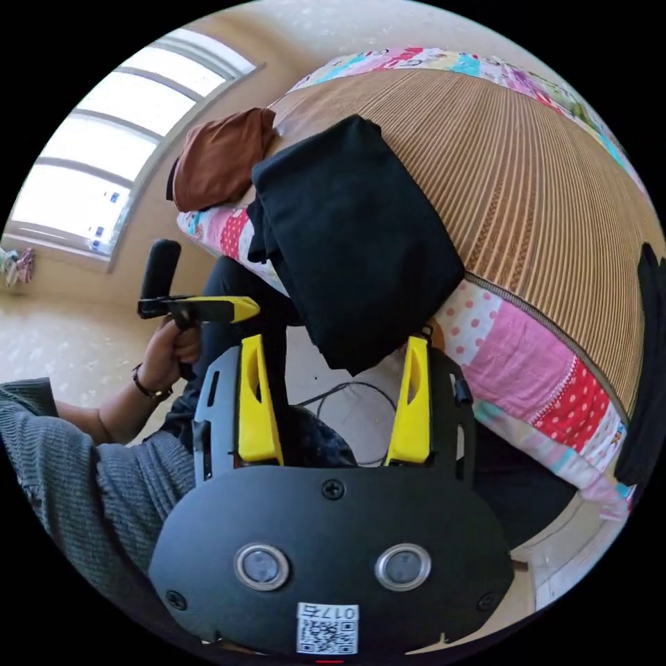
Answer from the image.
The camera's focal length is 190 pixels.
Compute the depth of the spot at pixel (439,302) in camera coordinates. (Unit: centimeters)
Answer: 15.1
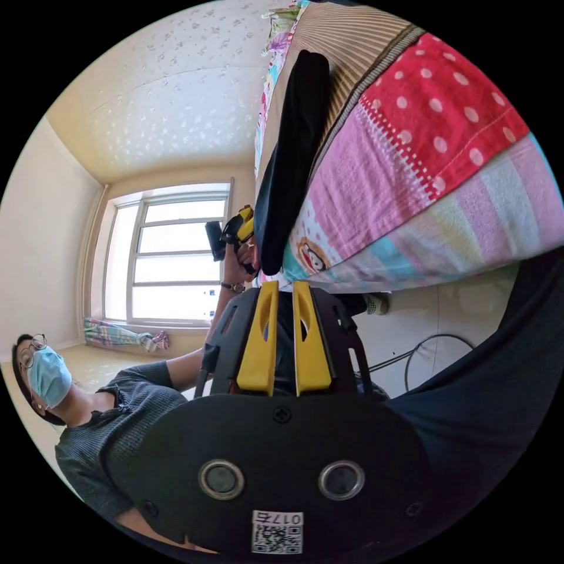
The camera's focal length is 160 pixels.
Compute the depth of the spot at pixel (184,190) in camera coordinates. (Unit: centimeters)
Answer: 175.3
